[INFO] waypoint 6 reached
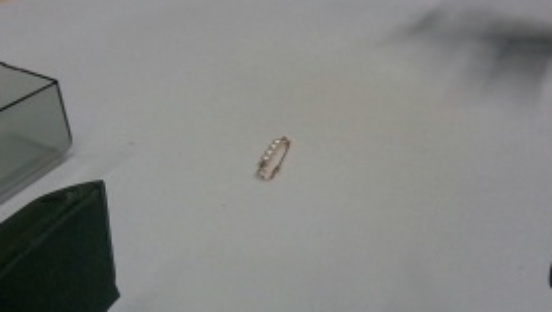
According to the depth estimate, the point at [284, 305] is 0.174 metres from the camera.
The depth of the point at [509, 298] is 0.180 metres.
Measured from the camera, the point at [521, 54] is 0.387 metres away.
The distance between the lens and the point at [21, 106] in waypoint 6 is 0.199 metres.
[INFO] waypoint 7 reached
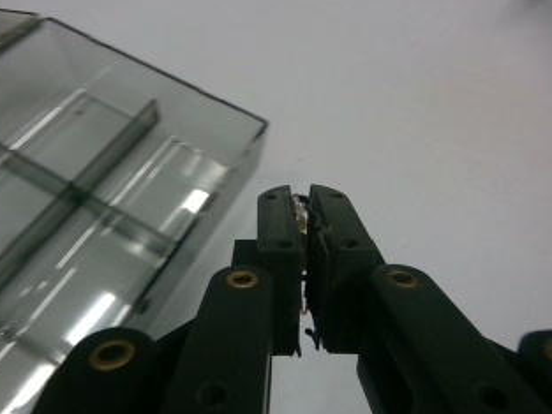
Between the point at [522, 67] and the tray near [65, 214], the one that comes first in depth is the tray near [65, 214].
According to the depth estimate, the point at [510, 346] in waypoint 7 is 0.182 metres from the camera.
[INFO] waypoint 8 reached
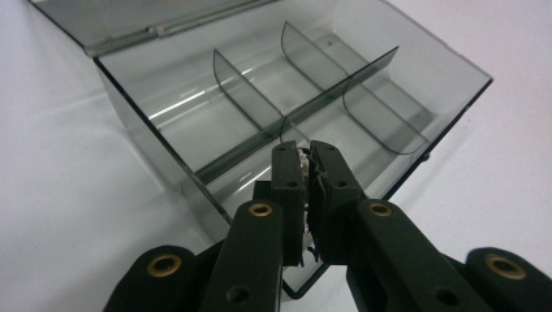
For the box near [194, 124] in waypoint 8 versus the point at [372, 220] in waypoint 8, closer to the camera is the point at [372, 220] in waypoint 8.
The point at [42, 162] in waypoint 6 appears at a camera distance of 0.224 metres.
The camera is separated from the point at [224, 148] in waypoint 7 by 0.208 metres.
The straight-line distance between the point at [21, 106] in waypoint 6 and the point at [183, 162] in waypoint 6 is 0.079 metres.
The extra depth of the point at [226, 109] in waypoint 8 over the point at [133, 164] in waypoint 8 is 0.030 metres.
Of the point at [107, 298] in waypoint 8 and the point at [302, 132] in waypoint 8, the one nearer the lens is the point at [107, 298] in waypoint 8.
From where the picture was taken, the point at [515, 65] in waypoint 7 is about 0.288 metres away.
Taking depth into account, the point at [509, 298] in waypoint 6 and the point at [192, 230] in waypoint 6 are 0.139 metres apart.
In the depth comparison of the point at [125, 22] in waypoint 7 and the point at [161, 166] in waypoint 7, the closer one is the point at [161, 166] in waypoint 7.
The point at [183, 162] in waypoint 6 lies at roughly 0.243 metres from the camera.
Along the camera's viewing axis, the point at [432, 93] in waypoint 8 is 0.208 metres out.
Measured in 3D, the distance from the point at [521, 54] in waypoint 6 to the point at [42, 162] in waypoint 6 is 0.378 metres.
